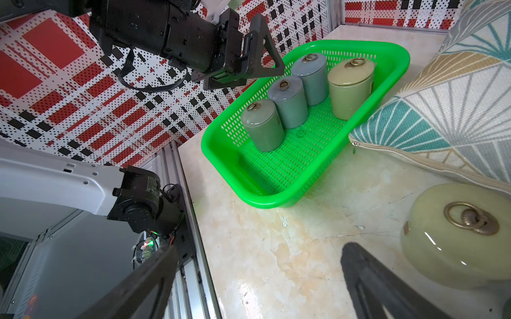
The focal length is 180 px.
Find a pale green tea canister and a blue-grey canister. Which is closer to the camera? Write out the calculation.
Pale green tea canister: at (456, 237), depth ≈ 15.8 cm
Blue-grey canister: at (287, 104), depth ≈ 38.4 cm
Compare the depths: 15.8 < 38.4
Closer to the camera: pale green tea canister
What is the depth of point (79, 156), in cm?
50.8
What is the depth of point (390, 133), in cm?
21.9
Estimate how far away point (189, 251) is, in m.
0.345
